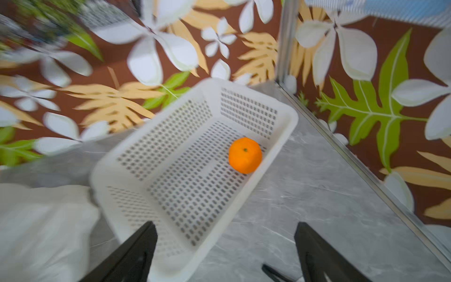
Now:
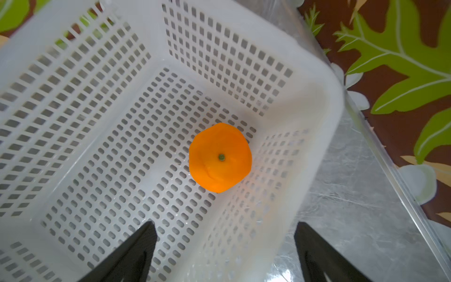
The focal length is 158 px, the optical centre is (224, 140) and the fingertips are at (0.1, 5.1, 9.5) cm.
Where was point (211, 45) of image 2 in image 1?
[242, 106]
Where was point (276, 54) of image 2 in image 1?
[269, 105]
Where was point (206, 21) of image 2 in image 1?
[239, 97]
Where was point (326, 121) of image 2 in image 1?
[291, 126]
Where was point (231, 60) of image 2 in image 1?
[251, 111]
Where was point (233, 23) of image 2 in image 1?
[250, 96]
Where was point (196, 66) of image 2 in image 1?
[233, 117]
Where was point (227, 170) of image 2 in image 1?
[248, 155]
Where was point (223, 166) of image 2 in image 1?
[246, 153]
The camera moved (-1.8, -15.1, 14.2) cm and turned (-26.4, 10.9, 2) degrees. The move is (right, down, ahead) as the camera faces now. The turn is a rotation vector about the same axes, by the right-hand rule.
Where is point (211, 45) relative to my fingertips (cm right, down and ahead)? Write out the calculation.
Match in image 1: (242, 106)
Lens distortion: small
With the camera's turn undone = (242, 106) rotated by (26.4, -10.9, -2) degrees = (209, 14)
Shift in y = 14 − 45 = -31 px
Pixels from centre = 14 − 140 = -126 px
Depth = (focal length × move down − pixels from centre × move ahead) ÷ shift = (158 × (-15.1) − (-126) × 14.2) ÷ (-31) = (-2385.8 − (-1789.2)) ÷ (-31) = -596.6 ÷ (-31) = 19.2 cm
Right of the camera ≈ -1.5 cm
Down from the camera ≈ -10.7 cm
From the fingertips = (right, down, depth) − fingertips = (-1.5, -10.7, 19.2) − (0.1, 5.1, 9.5) = (-1.6, -15.8, 9.7) cm
Would closing now pinch that exact spot? no
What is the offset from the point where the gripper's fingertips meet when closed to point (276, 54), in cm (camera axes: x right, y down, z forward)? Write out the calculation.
Match in image 1: (269, 105)
Lens distortion: small
With the camera's turn undone = (269, 105) rotated by (26.4, -10.9, -2) degrees = (241, 15)
Shift in y = 15 − 54 = -39 px
Pixels from centre = 15 − 140 = -125 px
Depth = (focal length × move down − pixels from centre × move ahead) ÷ shift = (158 × (-15.1) − (-125) × 14.2) ÷ (-39) = (-2385.8 − (-1775)) ÷ (-39) = -610.8 ÷ (-39) = 15.7 cm
Right of the camera ≈ 5.2 cm
Down from the camera ≈ -8.0 cm
From the fingertips = (right, down, depth) − fingertips = (5.2, -8.0, 15.7) − (0.1, 5.1, 9.5) = (5.1, -13.1, 6.2) cm
Would closing now pinch that exact spot? no
